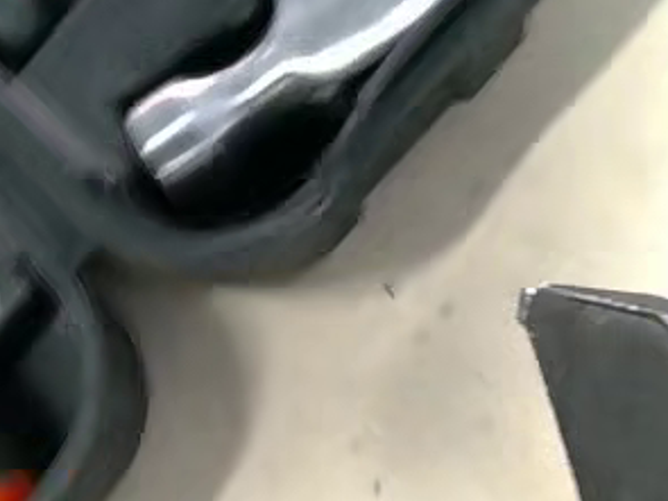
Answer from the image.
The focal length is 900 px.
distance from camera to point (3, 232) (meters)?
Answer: Looks like 0.167 m.
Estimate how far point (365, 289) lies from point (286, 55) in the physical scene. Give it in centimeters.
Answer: They're about 4.9 cm apart.
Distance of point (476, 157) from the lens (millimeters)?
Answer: Somewhere near 178 mm.
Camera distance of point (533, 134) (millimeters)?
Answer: Approximately 176 mm.
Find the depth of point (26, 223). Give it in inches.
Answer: Close to 6.6 in.
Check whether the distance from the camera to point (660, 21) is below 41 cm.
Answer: yes
